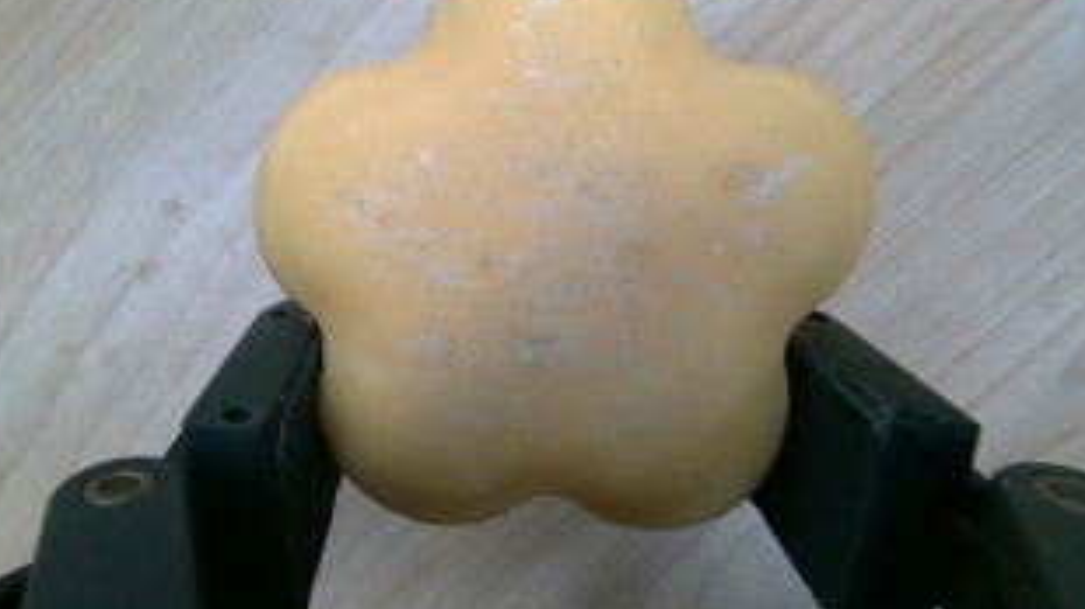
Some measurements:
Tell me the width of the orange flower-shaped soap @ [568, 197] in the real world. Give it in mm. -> About 54 millimetres.
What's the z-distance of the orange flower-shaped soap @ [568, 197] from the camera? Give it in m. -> Roughly 0.063 metres.
